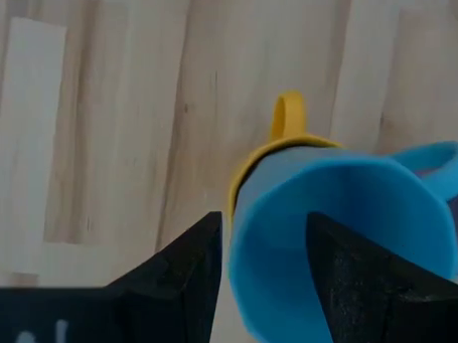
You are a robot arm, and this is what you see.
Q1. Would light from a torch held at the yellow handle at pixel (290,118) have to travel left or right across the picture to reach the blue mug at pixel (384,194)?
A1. right

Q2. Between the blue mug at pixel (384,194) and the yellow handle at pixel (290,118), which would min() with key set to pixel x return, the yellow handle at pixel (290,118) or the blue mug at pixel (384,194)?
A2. the yellow handle

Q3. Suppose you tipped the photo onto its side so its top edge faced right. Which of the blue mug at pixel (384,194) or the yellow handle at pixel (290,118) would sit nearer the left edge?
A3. the blue mug

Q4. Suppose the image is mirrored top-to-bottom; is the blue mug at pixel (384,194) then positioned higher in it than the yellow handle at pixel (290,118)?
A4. yes

